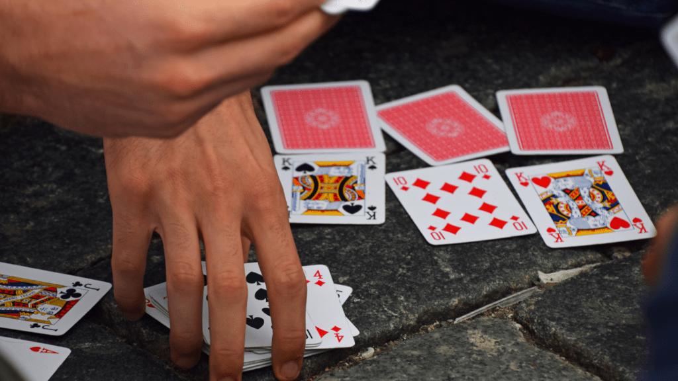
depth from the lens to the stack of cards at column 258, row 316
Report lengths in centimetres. 45.5 cm
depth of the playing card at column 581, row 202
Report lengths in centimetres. 56.2 cm
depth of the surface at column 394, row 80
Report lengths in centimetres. 68.8 cm
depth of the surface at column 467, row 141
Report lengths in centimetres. 61.9 cm
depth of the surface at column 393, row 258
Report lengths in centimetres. 51.9 cm
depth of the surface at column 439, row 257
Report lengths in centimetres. 52.1 cm
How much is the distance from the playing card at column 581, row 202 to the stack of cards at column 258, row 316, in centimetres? 21.7 cm
